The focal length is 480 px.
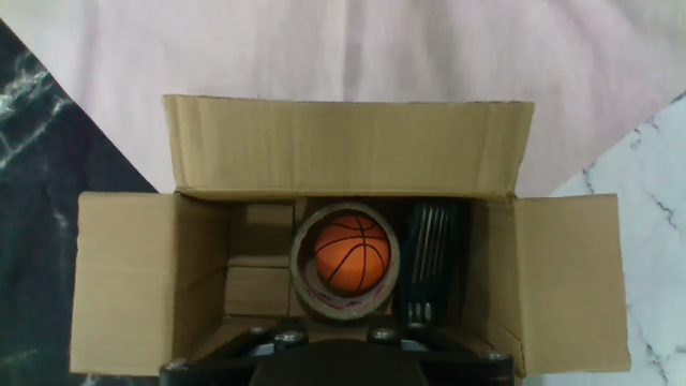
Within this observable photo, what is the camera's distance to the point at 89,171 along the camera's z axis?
42.1 cm

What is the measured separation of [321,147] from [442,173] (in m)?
0.072

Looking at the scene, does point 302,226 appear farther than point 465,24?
No

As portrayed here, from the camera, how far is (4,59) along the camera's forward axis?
423 millimetres

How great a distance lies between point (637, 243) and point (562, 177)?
0.295ft

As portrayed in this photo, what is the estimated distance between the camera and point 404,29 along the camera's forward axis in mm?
435

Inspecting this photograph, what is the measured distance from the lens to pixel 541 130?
1.433ft

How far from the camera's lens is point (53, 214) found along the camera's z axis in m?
0.419

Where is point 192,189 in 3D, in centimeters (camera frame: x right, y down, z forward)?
(-9.0, 0.0, 28.3)

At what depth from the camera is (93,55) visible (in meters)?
0.425

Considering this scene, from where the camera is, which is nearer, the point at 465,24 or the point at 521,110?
the point at 521,110

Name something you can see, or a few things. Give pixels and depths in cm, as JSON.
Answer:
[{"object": "small orange basketball", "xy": [351, 253], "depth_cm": 36.5}]

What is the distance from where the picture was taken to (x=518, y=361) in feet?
0.963

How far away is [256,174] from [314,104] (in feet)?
0.177

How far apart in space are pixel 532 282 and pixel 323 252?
0.502ft

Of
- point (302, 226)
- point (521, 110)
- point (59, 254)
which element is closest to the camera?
point (521, 110)

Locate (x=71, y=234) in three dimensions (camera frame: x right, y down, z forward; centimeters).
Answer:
(-23.7, 3.9, 41.9)

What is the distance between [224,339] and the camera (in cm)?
36.3
